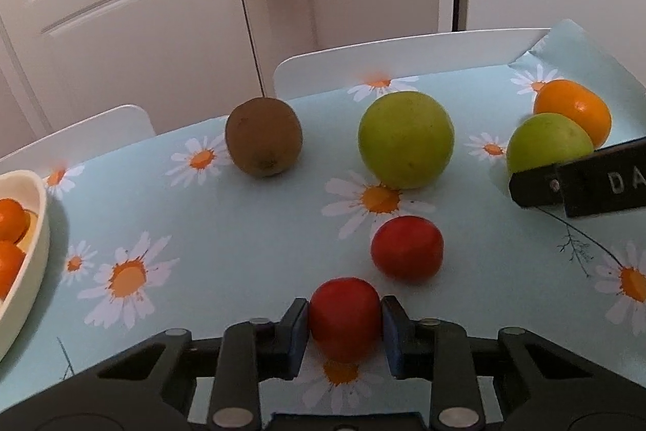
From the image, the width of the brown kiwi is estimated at 4.8 centimeters.
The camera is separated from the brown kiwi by 22.4 centimeters.
